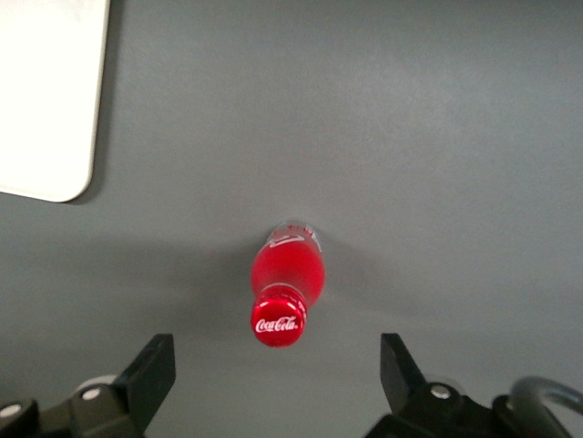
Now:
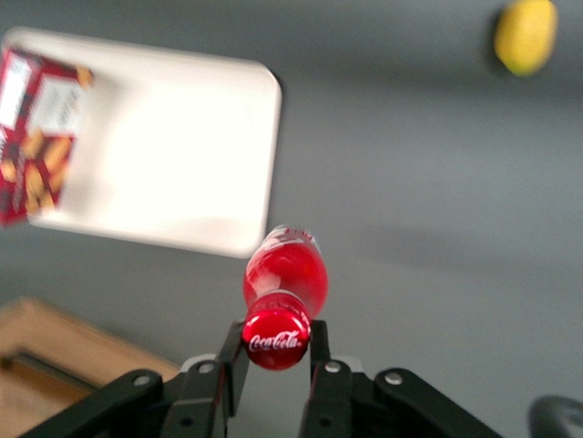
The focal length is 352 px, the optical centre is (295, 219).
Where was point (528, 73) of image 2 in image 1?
out of view
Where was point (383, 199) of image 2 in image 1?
[263, 110]
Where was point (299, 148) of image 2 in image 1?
[141, 30]
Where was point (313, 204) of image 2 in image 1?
[161, 115]
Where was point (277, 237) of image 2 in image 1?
moved
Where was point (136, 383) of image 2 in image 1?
on the gripper
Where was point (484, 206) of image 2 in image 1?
[414, 127]
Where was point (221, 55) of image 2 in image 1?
out of view
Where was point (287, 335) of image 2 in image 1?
moved
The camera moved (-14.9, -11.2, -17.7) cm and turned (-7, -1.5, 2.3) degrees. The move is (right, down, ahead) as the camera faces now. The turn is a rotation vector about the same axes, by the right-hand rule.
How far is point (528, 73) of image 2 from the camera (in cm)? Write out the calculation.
Same point in image 1: out of view, so can't triangulate
Estimated depth ≈ 45.2 cm
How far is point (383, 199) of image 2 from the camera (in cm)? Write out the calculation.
Same point in image 1: (263, 110)
Lens distortion: small
With the camera's turn undone = (263, 110) rotated by (7, 1.5, -2.3) degrees = (266, 62)
Shift in y = 62 - 199 = -137 px
Pixels from centre = 62 - 219 = -157 px
Depth = (focal length × move down - pixels from centre × move ahead) / shift = (352 × (-11.2) - (-157) × (-17.7)) / (-137) = (-3942.4 - 2778.9) / (-137) = -6721.3 / (-137) = 49.1 cm
